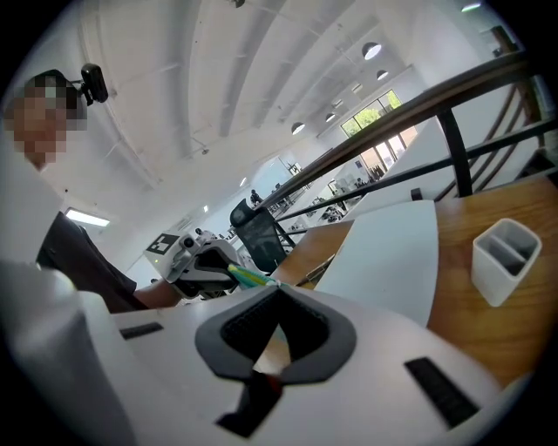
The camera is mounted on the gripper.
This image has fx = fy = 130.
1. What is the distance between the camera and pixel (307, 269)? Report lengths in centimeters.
Looks like 48.0 cm.
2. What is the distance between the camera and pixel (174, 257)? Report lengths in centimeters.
Looks like 18.6 cm.
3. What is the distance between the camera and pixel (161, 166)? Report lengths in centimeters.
Looks like 274.6 cm.
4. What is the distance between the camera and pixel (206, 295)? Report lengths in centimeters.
Looks like 21.0 cm.
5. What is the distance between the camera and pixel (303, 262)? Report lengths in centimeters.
Looks like 53.5 cm.
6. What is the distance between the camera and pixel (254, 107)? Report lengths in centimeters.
Looks like 357.9 cm.
